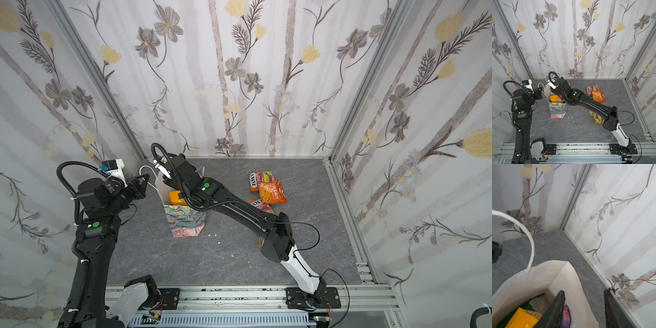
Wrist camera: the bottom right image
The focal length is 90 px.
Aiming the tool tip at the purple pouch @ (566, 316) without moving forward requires 4.1 cm to the left and 17.3 cm down.
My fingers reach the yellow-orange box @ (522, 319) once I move 10.5 cm to the left, 9.6 cm down and 2.7 cm forward.
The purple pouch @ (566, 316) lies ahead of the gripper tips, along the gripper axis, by 7.0 cm.
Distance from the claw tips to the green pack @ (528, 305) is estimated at 28.7 cm.
